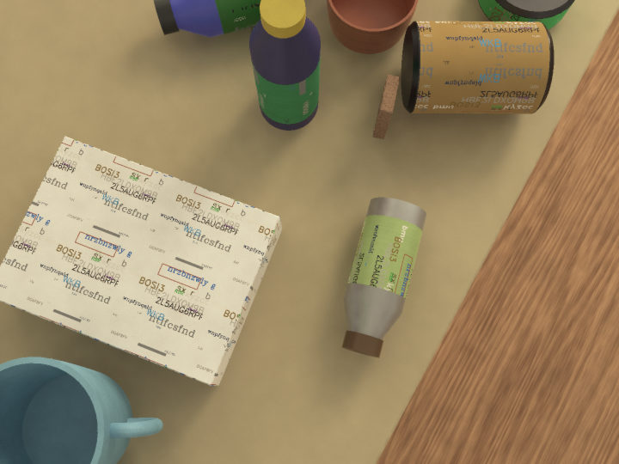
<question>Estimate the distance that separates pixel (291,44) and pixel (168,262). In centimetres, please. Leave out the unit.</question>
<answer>19</answer>
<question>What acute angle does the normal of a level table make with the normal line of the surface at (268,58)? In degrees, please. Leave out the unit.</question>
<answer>67</answer>
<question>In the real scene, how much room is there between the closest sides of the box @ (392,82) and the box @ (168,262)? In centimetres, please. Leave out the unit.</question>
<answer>11</answer>
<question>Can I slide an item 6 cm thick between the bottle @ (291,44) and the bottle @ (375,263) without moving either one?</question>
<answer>Yep.</answer>
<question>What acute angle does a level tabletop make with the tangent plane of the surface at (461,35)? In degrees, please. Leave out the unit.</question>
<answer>15</answer>
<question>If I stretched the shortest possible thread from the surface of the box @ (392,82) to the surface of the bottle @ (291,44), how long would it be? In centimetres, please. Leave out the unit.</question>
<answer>5</answer>
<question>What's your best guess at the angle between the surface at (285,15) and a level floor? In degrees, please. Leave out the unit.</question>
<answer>0</answer>
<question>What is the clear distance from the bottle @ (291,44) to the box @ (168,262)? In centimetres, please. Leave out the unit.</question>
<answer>8</answer>
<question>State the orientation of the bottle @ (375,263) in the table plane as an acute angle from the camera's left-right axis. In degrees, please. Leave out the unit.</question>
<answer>74</answer>
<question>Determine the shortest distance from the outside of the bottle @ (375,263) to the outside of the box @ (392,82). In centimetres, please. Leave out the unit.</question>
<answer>6</answer>
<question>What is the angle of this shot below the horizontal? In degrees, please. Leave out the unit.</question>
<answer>77</answer>
